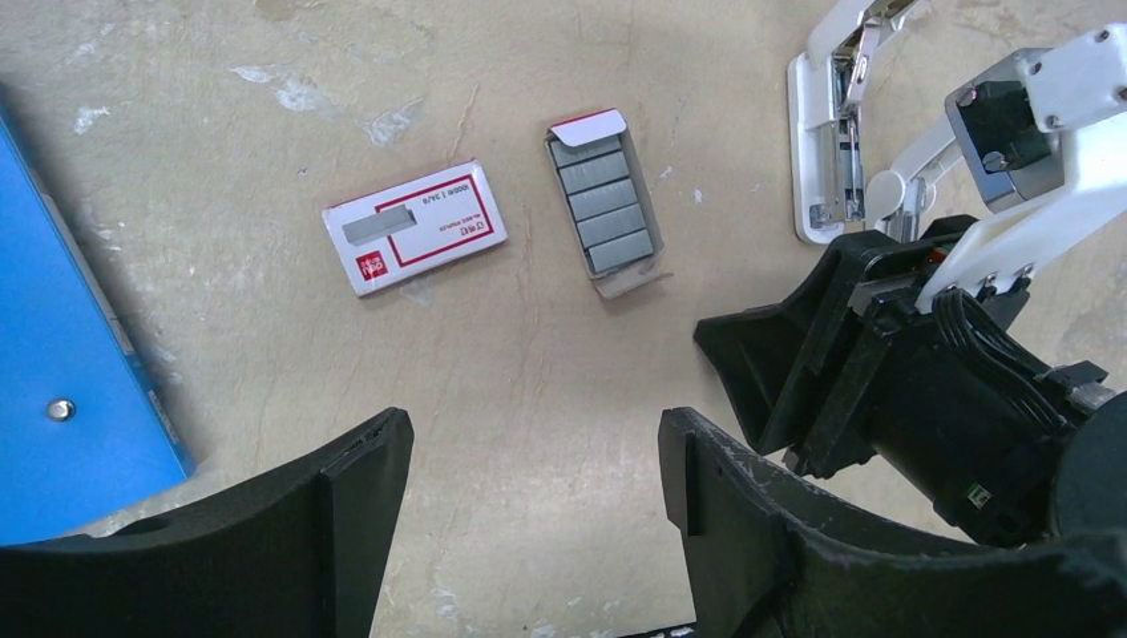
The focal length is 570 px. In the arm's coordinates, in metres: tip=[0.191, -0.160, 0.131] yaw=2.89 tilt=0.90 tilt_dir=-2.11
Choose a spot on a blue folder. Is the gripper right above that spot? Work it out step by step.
Blue folder: at (67, 346)
Where the gripper would land: (463, 382)
Offset right in the picture ~ -0.140 m
Offset up in the picture ~ 0.017 m
Picture right, in the arm's axes = (cos(yaw), sin(yaw)) = (cos(2.89), sin(2.89)) = (-0.969, 0.249)
Picture up, in the arm's axes = (-sin(yaw), cos(yaw)) = (-0.249, -0.969)
Move = offset right * picture right + offset up * picture up = -0.140 * (-0.969, 0.249) + 0.017 * (-0.249, -0.969) = (0.131, -0.051) m
New position = tip + move = (0.191, -0.160) + (0.131, -0.051) = (0.322, -0.211) m
Length of the move = sqrt(0.131**2 + (-0.051)**2) = 0.141 m
Lined up (within 0.02 m)? 0.141 >= 0.02, so no
